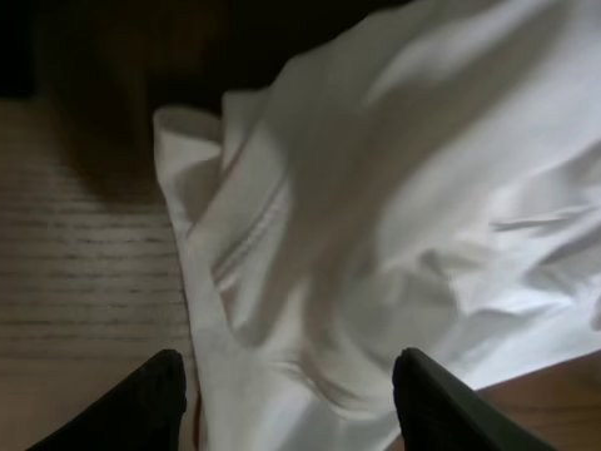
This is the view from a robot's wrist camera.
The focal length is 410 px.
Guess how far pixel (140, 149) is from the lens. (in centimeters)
12.8 centimeters or so.
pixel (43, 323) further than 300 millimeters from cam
No.
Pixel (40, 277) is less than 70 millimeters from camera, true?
No.
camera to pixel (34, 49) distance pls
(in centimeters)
Looks like 10.9 centimeters.
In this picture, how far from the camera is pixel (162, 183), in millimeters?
About 131 millimeters from the camera.
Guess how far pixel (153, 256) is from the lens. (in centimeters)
Somewhere near 14.3 centimeters.
